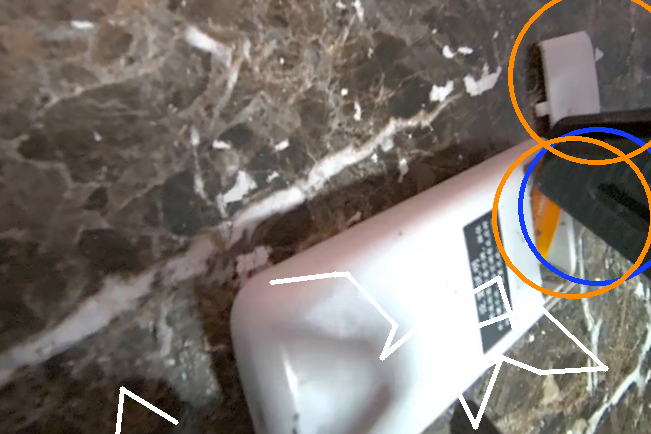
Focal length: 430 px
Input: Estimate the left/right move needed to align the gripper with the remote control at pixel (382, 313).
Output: right 0.017m
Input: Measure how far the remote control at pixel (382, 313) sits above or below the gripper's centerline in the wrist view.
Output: up 0.014m
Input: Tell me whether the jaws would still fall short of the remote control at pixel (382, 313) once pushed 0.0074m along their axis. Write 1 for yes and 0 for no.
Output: 1
